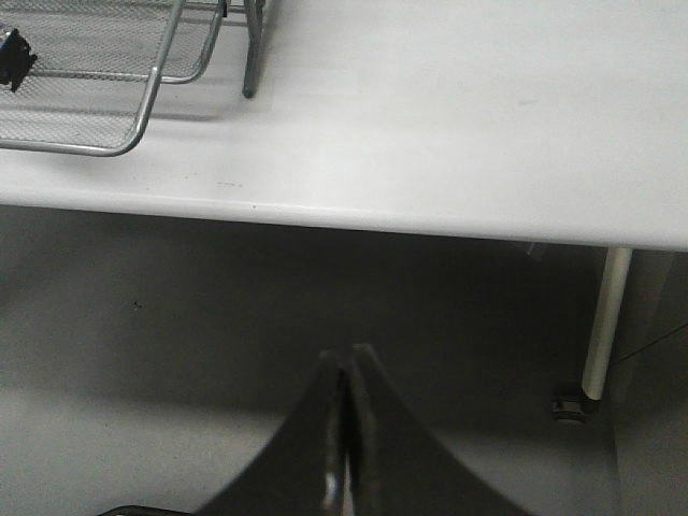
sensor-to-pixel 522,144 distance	45 cm
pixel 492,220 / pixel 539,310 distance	81 cm
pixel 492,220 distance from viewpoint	42 cm
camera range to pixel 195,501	102 cm
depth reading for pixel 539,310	115 cm
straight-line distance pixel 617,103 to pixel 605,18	10 cm
